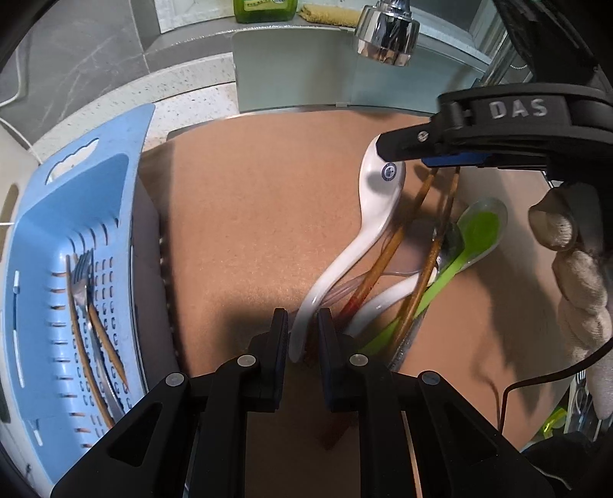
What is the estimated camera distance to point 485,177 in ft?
0.640

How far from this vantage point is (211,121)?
22.6cm

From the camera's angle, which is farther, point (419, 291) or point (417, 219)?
point (417, 219)

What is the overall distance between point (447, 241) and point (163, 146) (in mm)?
275

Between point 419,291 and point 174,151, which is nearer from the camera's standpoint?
point 419,291

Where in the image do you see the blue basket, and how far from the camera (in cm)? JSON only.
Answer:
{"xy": [127, 138], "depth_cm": 11.8}

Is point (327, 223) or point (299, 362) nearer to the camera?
point (299, 362)

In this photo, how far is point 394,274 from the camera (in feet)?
0.486

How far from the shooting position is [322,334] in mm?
95

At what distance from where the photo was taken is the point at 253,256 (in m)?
0.152

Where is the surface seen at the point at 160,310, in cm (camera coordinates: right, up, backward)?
(-9.0, -3.5, -12.7)

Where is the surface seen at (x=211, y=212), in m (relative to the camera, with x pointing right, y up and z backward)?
(-0.067, 0.031, -0.163)

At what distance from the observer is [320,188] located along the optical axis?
171 mm

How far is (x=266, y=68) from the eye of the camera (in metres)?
0.192

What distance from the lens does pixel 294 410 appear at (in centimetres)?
11.9

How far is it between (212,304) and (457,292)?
0.174 meters

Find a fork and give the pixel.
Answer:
[86, 279]

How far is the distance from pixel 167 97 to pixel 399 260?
1.205ft

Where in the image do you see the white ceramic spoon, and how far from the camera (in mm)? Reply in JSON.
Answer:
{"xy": [377, 199], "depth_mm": 152}

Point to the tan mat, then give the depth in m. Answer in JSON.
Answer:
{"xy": [248, 214], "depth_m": 0.162}

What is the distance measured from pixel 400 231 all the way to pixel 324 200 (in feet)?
0.193
